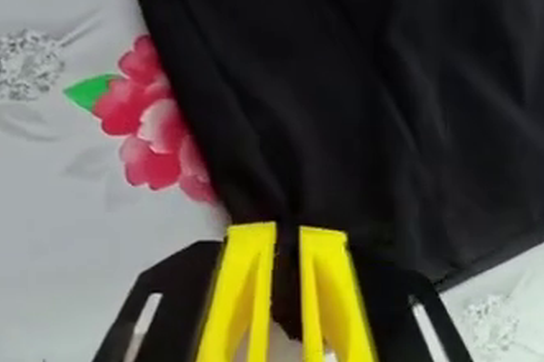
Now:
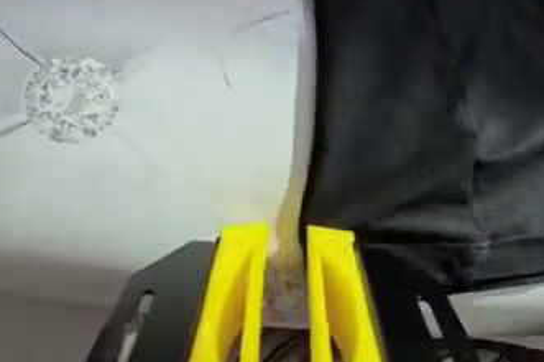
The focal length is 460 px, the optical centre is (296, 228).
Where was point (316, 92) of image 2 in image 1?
[288, 336]
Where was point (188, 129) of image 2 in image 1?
out of view
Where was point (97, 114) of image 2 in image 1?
out of view
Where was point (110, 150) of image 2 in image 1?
out of view
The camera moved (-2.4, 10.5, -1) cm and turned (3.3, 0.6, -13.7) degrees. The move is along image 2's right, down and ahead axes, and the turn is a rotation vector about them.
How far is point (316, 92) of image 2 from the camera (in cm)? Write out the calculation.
Match in image 1: (288, 336)
Lens distortion: small
With the camera's turn undone = (288, 336) rotated by (-3.3, -0.6, 13.7) degrees = (254, 359)
Disparity in y = 359 - 92 = 267 px
Pixels from centre = 359 - 228 = 131 px
Depth = (focal length · move down - pixels from centre · move ahead) / disparity = (460 · 10.5 - 131 · (-1)) / 267 = (4830 - (-131)) / 267 = 4961 / 267 = 18.6 cm
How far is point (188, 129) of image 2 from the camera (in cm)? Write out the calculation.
Match in image 1: out of view, so can't triangulate
Depth ≈ 16.6 cm
